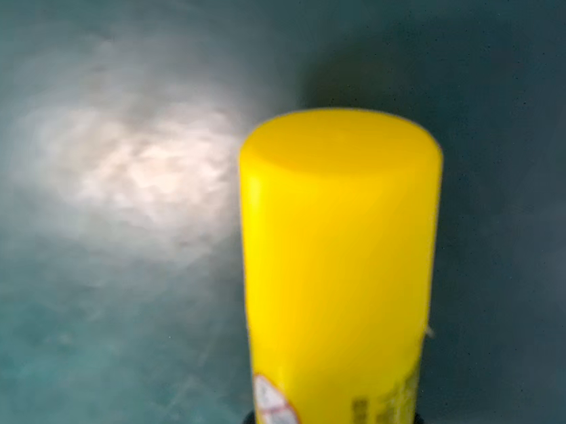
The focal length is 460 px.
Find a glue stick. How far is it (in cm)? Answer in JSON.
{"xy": [337, 171], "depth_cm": 5.6}
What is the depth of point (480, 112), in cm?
7.2
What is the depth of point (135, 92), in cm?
7.5
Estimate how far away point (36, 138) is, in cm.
7.9
